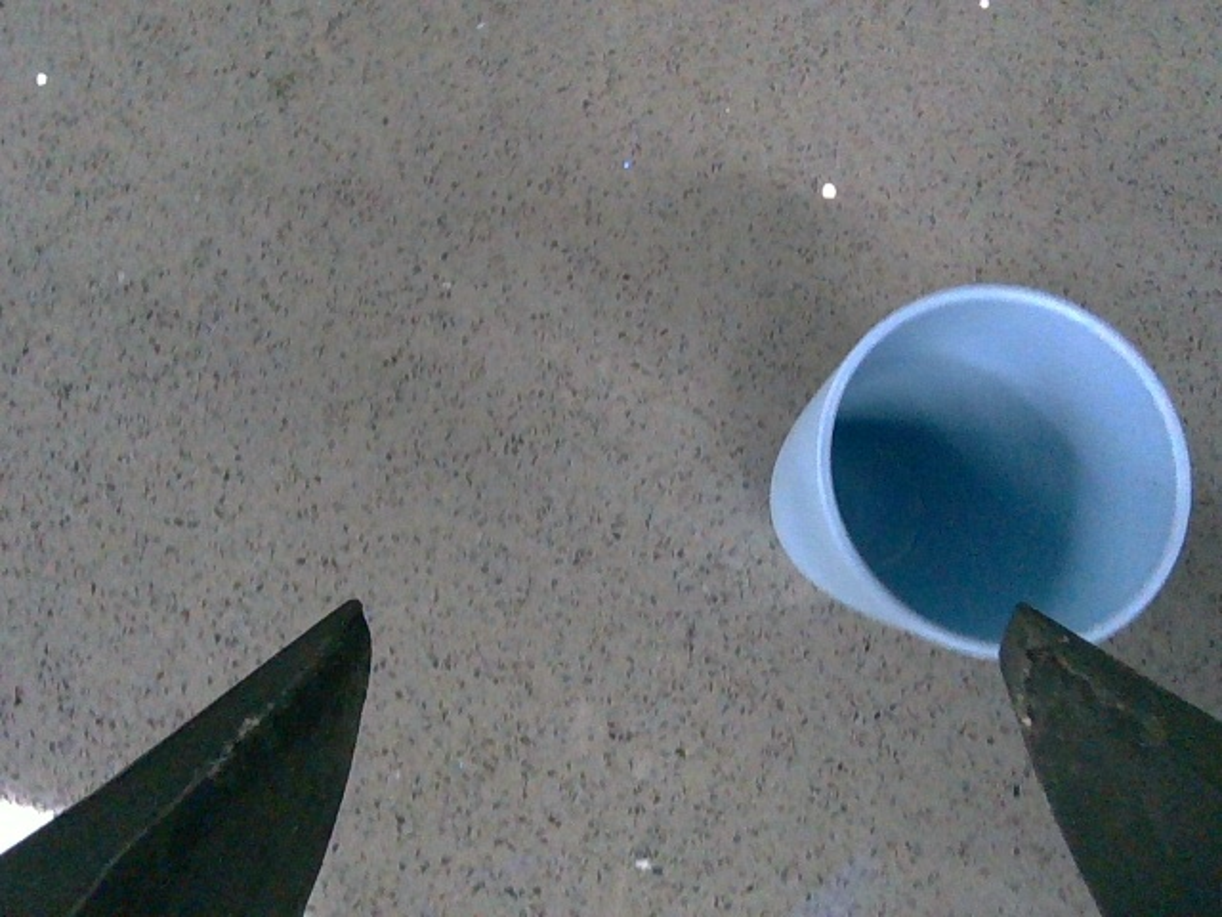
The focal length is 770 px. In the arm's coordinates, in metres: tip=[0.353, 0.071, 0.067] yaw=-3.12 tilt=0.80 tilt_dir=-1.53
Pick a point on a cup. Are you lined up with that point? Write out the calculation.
Cup: pixel (986, 463)
Spot straight below the gripper: (633, 662)
Offset right in the picture ≈ 0.100 m
Offset up in the picture ≈ 0.057 m
Picture right, in the arm's axes = (cos(yaw), sin(yaw)) = (cos(-3.12), sin(-3.12)) = (-1.000, -0.022)
Picture up, in the arm's axes = (-sin(yaw), cos(yaw)) = (0.022, -1.000)
Move = offset right × picture right + offset up × picture up = 0.100 × (-1.000, -0.022) + 0.057 × (0.022, -1.000) = (-0.099, -0.059) m
Target = tip + move = (0.353, 0.071) + (-0.099, -0.059) = (0.254, 0.012) m
Distance to move = √((-0.099)² + (-0.059)²) = 0.115 m
Lined up (within 0.02 m)? 0.115 ≥ 0.02, so no
